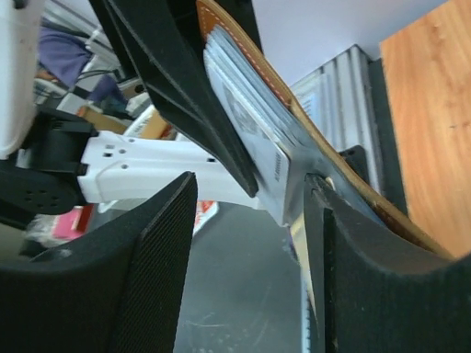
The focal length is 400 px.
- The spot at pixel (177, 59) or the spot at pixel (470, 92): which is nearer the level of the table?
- It's the spot at pixel (470, 92).
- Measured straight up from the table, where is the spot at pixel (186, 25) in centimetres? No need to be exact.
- It's 35 cm up.
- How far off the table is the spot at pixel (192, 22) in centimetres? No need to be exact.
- Its height is 35 cm.
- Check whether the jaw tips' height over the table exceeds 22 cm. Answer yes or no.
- yes
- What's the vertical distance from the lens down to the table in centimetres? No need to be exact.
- It's 39 cm up.
